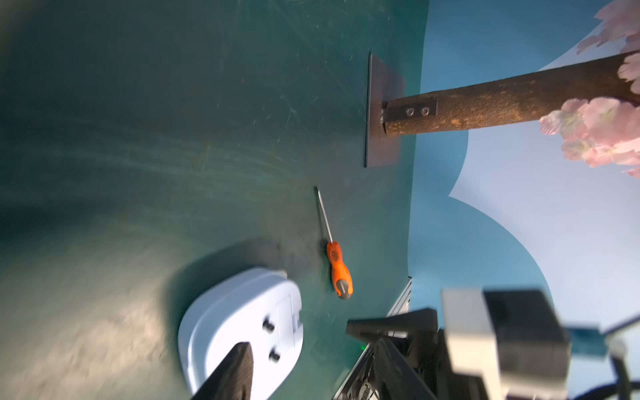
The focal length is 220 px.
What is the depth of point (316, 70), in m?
0.223
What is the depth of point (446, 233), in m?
0.573
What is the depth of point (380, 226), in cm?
42.2
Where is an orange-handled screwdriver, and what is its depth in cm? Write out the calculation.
Pixel: (341, 277)
Edge pixels: (319, 191), (346, 299)
Apparent size = √((346 − 319)² + (299 − 191)²) = 111 px
Physical size ≈ 14.2 cm
Distance from the camera = focal length × physical size ÷ apparent size = 220 × 14.2 ÷ 111 = 28.1 cm
